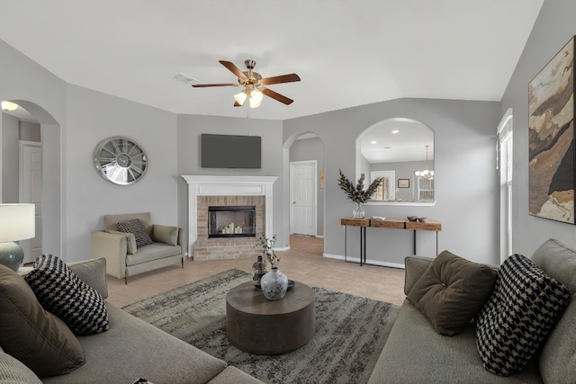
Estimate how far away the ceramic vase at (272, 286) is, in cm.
218.8
